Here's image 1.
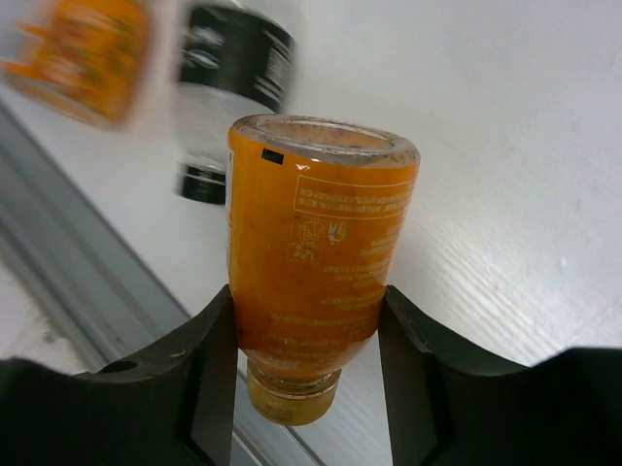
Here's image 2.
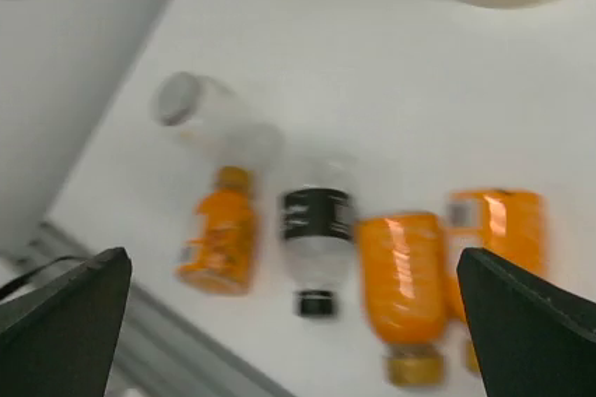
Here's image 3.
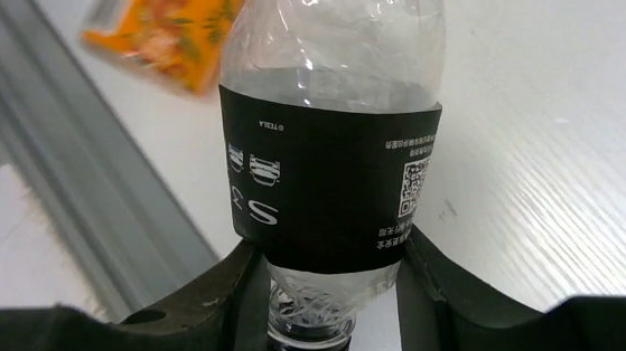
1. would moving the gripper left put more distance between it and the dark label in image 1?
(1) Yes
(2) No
2
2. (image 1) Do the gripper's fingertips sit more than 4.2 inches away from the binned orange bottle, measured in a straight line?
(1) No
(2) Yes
1
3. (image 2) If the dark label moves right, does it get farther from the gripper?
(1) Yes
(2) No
1
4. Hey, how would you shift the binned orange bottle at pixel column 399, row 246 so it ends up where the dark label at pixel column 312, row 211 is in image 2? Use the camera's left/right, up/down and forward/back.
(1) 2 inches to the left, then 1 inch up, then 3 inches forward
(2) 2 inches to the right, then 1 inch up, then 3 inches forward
1
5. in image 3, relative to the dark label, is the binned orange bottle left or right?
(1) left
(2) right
1
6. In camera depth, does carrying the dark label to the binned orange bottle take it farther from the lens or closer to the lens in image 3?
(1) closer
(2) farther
2
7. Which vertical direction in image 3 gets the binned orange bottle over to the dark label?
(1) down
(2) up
1
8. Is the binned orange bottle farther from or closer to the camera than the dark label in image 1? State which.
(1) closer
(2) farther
1
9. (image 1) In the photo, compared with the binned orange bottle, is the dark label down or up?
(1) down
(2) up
2
